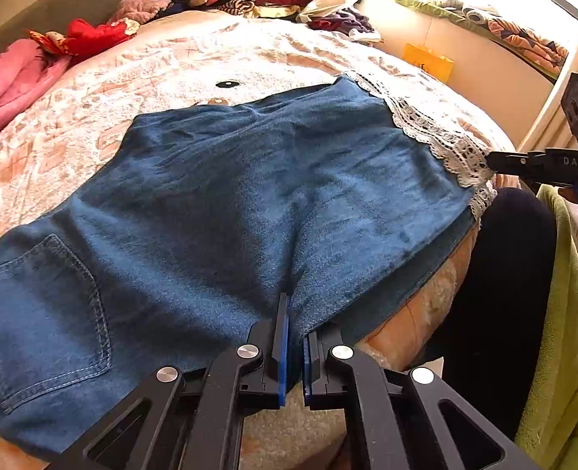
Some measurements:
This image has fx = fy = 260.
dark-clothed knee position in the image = [502, 287]
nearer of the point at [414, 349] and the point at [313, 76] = the point at [414, 349]
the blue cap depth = no blue cap in this image
